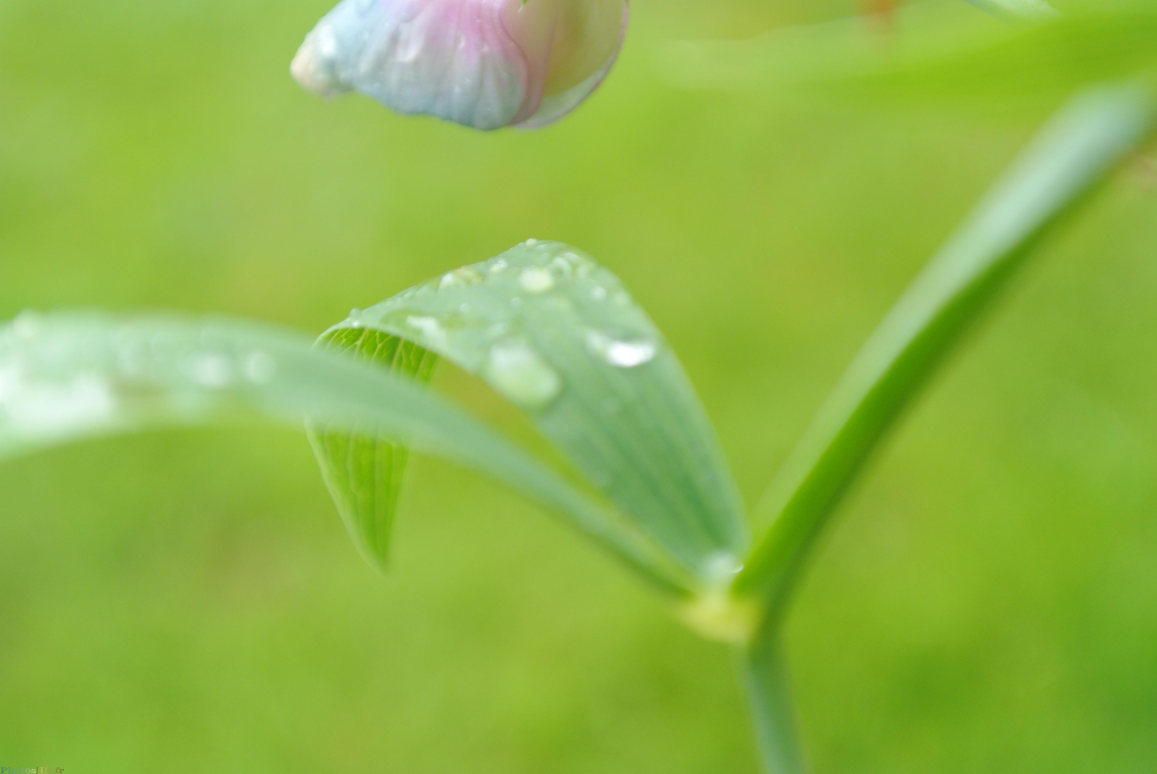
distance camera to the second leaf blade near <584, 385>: 10 cm
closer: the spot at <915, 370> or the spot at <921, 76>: the spot at <921, 76>
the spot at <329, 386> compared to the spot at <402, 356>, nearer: the spot at <329, 386>
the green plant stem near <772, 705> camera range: 11 cm
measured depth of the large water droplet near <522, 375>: 10 cm
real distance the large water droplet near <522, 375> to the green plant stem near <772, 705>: 3 cm
